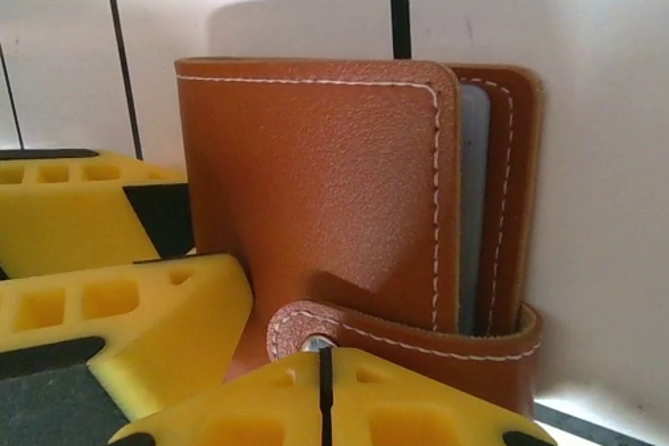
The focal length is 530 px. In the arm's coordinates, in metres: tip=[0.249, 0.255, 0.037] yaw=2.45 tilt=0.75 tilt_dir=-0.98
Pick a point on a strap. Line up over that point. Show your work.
Strap: at (422, 341)
Where the gripper would land: (409, 319)
Gap right in the picture ≈ 0.015 m
Gap up in the picture ≈ 0.011 m, after correcting for the viewing angle (in raw pixels, the point is below the landing spot)
Picture right, in the arm's axes = (cos(yaw), sin(yaw)) = (cos(2.45), sin(2.45)) = (-0.770, 0.638)
Picture up, in the arm's axes = (-sin(yaw), cos(yaw)) = (-0.638, -0.770)
Move = gap right * picture right + gap up * picture up = 0.015 * (-0.770, 0.638) + 0.011 * (-0.638, -0.770) = (-0.019, 0.001) m
New position = tip + move = (0.249, 0.255) + (-0.019, 0.001) = (0.230, 0.256) m
Length of the move = sqrt((-0.019)^2 + 0.001^2) = 0.019 m
Lined up before the move (within 0.02 m)? 0.019 < 0.02, so yes
